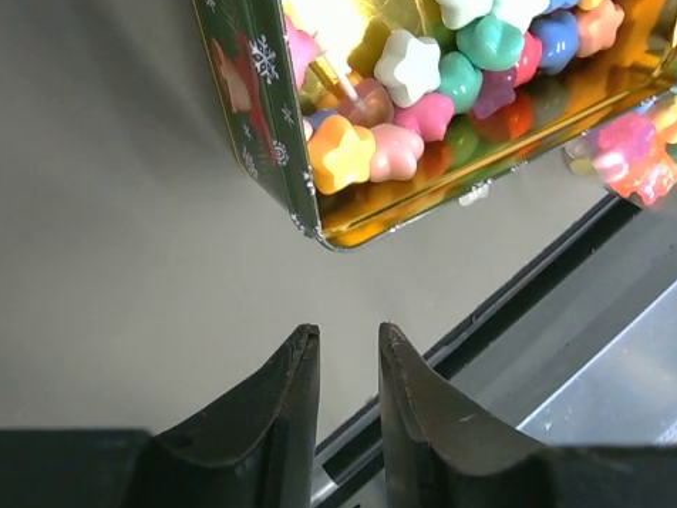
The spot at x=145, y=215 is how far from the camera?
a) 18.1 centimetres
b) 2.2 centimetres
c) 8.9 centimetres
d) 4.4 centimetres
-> a) 18.1 centimetres
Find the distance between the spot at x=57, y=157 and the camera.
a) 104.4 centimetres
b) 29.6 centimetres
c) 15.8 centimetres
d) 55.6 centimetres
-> c) 15.8 centimetres
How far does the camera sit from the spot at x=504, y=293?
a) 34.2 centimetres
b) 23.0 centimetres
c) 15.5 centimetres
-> a) 34.2 centimetres
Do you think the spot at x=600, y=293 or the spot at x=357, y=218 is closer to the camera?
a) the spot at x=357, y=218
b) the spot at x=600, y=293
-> a) the spot at x=357, y=218
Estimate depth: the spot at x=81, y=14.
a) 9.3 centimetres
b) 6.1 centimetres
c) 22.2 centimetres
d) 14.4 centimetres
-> d) 14.4 centimetres
